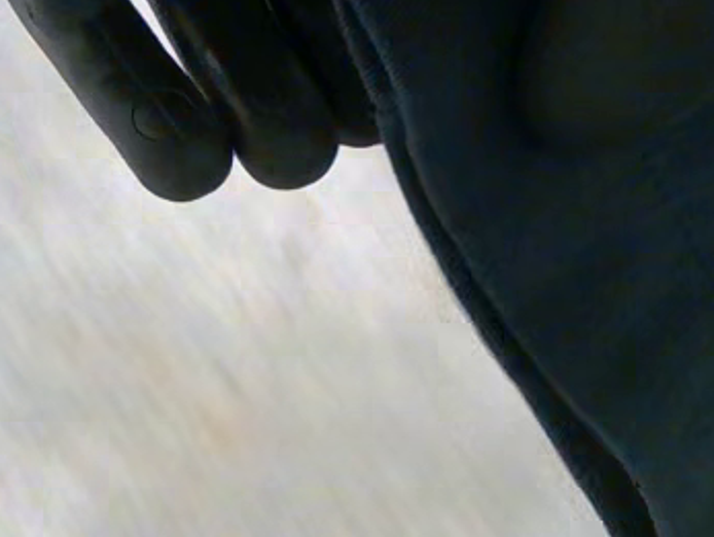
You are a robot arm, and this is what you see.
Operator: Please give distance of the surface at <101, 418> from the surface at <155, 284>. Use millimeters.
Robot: 112
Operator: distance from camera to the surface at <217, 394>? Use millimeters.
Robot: 631
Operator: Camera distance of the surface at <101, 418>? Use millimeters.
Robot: 653
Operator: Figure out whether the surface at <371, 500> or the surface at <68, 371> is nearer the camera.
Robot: surface at <371, 500>
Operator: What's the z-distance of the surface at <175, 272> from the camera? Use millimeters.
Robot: 665
